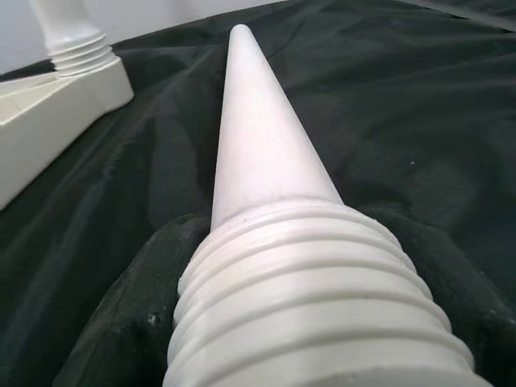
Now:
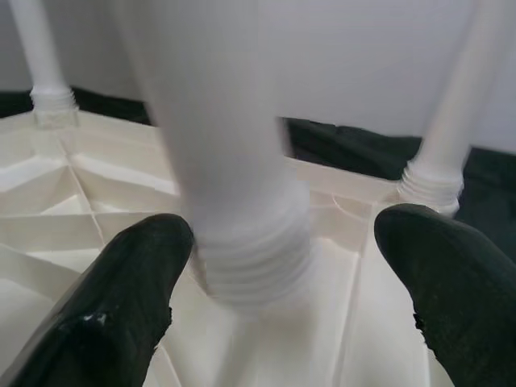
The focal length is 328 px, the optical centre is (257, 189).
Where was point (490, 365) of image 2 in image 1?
on the gripper
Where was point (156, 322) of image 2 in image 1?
on the gripper
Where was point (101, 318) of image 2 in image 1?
on the gripper
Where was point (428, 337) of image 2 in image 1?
on the gripper
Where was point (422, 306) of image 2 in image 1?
on the gripper
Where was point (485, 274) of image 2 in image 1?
on the gripper
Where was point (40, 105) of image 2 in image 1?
out of view
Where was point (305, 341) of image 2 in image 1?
out of view
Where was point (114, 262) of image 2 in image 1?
on the gripper
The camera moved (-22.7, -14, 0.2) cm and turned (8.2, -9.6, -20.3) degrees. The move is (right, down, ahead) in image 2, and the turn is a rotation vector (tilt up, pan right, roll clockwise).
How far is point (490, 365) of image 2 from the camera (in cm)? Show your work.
In image 1: it moves with the camera, so can't triangulate
Depth by eye ≈ 6.1 cm
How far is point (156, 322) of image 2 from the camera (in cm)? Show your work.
In image 1: it moves with the camera, so can't triangulate
Depth by eye ≈ 7.3 cm
